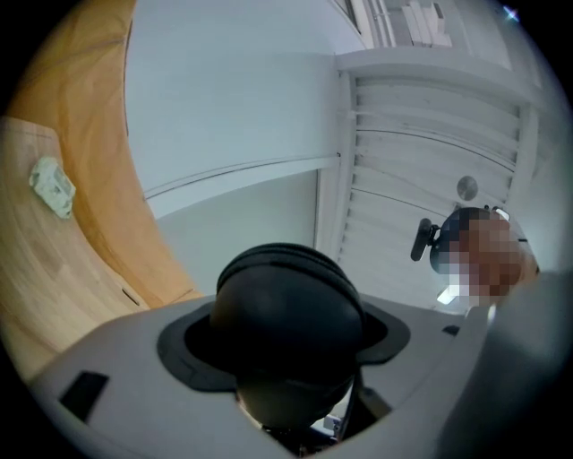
Q: In this picture, how far from the camera is the spot at pixel [276, 239]?
A: 1.37 m
Q: is the spot at pixel [284, 127] behind the spot at pixel [372, 150] depth-wise
True or false?
A: false
Q: Of the spot at pixel [275, 195] and the spot at pixel [372, 202], which sits deeper in the scene?
A: the spot at pixel [372, 202]
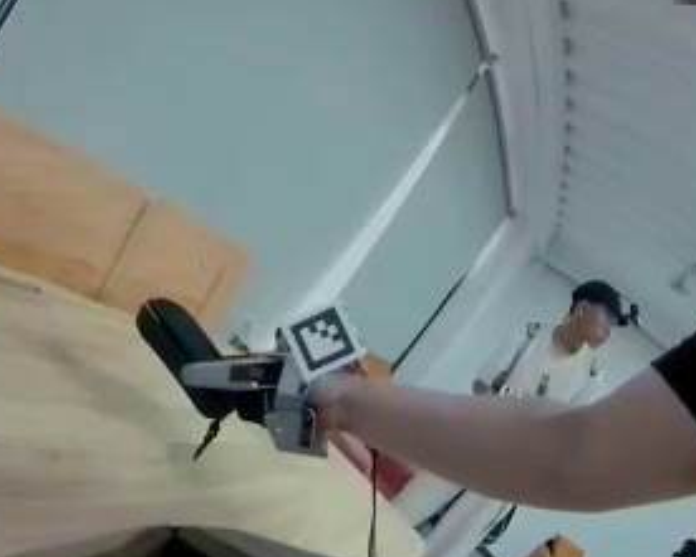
Q: In this picture, how far from the camera is the spot at pixel [263, 233]?
A: 1.43 m
Q: is the spot at pixel [308, 235] behind the spot at pixel [356, 545] depth-wise
True or false?
A: true
Q: Of the spot at pixel [29, 69] and the spot at pixel [379, 323], which sits deeper in the scene?
A: the spot at pixel [379, 323]
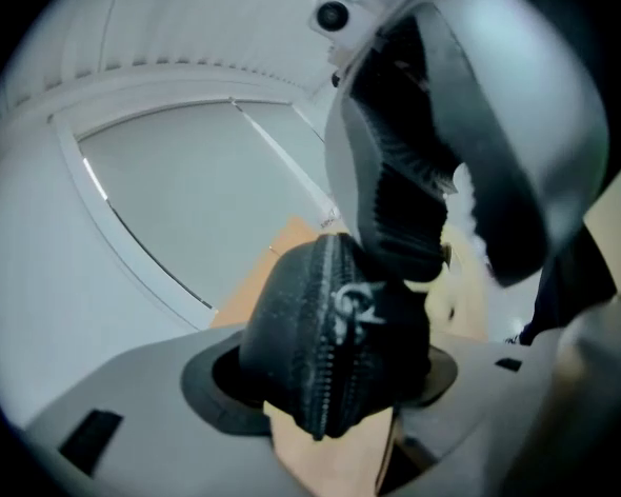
Q: In this picture, how far from the camera is the spot at pixel [244, 174]?
A: 1.26 m
Q: is the spot at pixel [302, 100] behind the spot at pixel [201, 259] depth-wise
True or false?
A: true
Q: Of the spot at pixel [202, 146] and the spot at pixel [224, 150], which sits deeper in the scene?
A: the spot at pixel [224, 150]
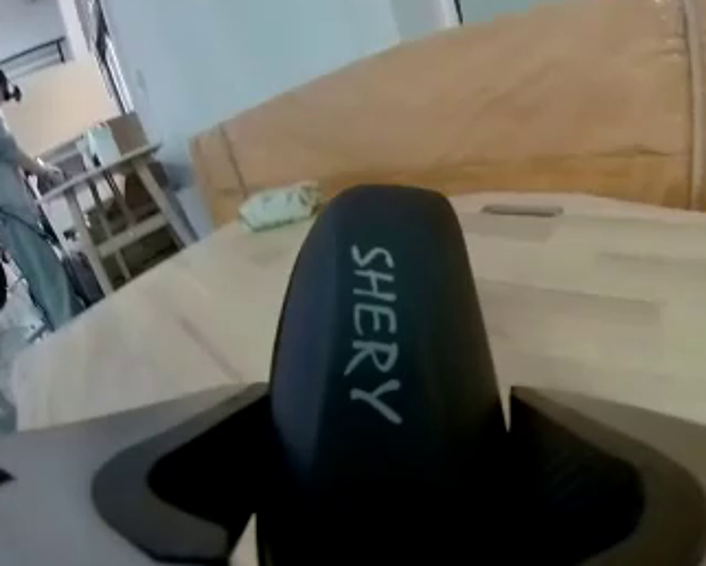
Q: In this picture, how far from the camera is the spot at pixel [231, 20]?
A: 0.76 m
Q: is the spot at pixel [185, 178] behind the spot at pixel [665, 251] depth-wise
True or false?
A: true
Q: Of the spot at pixel [507, 365] and the spot at pixel [277, 229], which sits deeper in the scene?
A: the spot at pixel [277, 229]
